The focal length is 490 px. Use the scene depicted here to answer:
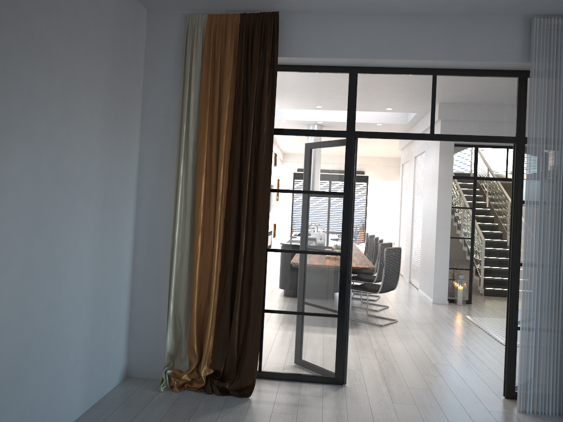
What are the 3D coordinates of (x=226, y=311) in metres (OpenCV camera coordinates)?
(-0.43, 0.90, 3.86)

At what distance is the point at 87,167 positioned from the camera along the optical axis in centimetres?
322

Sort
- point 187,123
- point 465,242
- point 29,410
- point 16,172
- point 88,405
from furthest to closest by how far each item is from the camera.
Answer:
point 465,242, point 187,123, point 88,405, point 29,410, point 16,172

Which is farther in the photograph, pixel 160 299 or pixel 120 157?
pixel 160 299

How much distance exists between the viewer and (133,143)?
13.0 ft

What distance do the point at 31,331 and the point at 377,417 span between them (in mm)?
2374

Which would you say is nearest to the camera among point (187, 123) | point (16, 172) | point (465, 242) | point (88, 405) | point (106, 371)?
point (16, 172)

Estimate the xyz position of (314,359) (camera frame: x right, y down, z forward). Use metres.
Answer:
(0.28, 1.37, 4.13)

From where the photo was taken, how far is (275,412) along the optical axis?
3.49 metres

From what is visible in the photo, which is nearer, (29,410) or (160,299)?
(29,410)

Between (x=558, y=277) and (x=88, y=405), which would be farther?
(x=558, y=277)

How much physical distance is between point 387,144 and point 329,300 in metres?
9.79

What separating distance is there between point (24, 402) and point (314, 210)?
8.11 ft

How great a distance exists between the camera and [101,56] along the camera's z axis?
132 inches

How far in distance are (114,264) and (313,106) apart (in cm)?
207

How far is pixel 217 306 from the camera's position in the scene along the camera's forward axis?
3902 millimetres

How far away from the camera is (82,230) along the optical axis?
319 cm

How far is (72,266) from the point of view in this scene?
3089 mm

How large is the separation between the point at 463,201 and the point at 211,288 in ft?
19.0

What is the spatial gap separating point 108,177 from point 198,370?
1668 mm

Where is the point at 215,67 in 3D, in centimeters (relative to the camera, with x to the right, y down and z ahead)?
(-54, -107, 399)

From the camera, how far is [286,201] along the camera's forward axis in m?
4.19

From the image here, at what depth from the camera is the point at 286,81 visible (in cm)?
422
